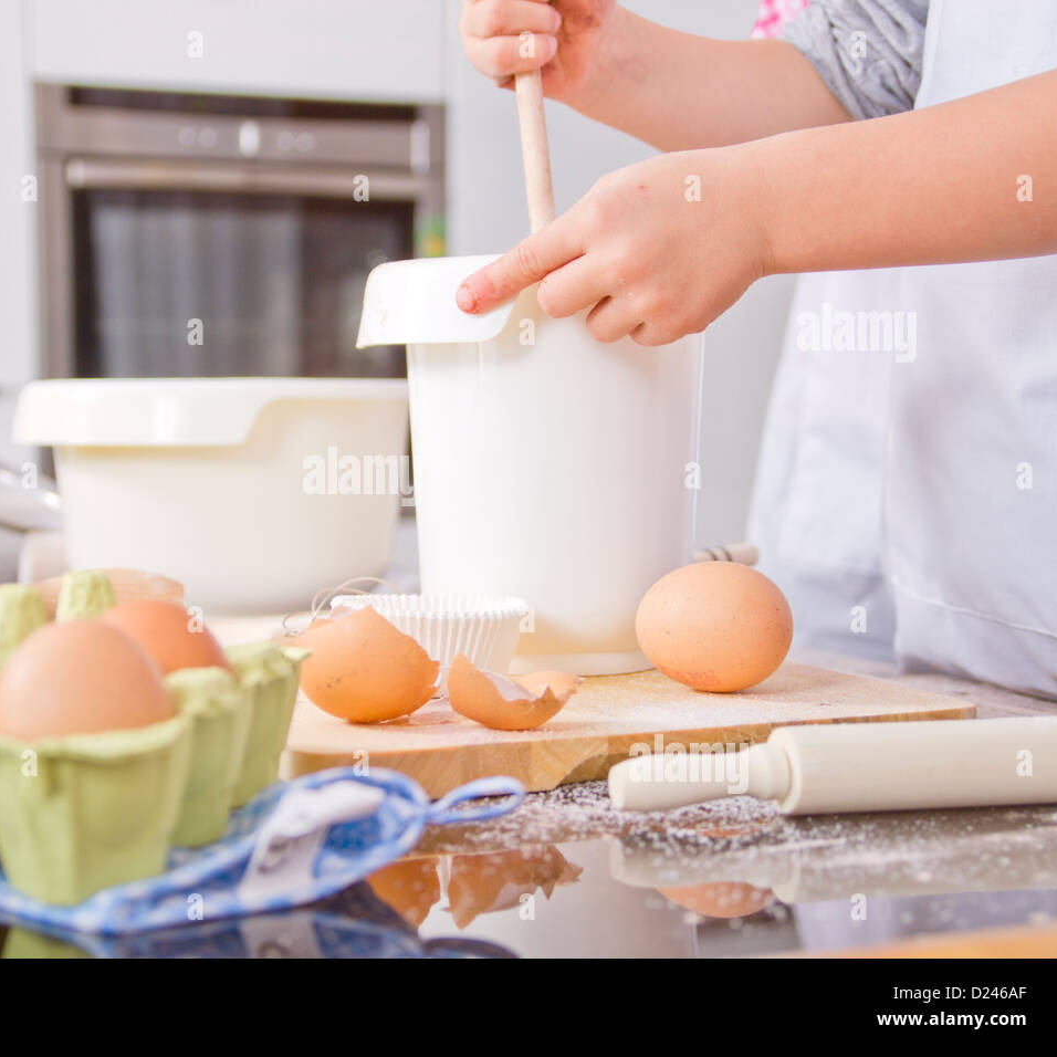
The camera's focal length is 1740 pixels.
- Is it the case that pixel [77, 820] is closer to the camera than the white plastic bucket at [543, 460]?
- yes
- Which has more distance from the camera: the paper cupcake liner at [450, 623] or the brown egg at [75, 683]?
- the paper cupcake liner
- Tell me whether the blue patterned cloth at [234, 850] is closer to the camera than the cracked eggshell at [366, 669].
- yes
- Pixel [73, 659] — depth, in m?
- 0.415 m
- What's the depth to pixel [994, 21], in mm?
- 781 mm
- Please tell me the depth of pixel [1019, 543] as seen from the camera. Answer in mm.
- 794 mm
